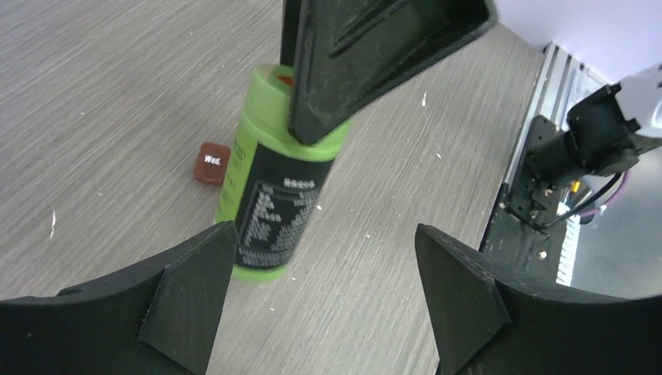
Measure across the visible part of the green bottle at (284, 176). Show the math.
Physical size ≈ 4.5 cm
Edges: (229, 162), (321, 187)
Size in pixels = √((321 − 229)² + (187 − 162)²) = 95 px
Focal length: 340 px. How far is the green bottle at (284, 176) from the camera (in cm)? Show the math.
Distance = focal length × physical size / size in pixels = 340 × 4.5 / 95 = 16.1 cm
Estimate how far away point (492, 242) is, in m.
0.420
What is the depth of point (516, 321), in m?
0.069
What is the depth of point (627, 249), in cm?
48.9
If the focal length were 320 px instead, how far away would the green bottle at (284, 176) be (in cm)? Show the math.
Distance = focal length × physical size / size in pixels = 320 × 4.5 / 95 = 15.2 cm
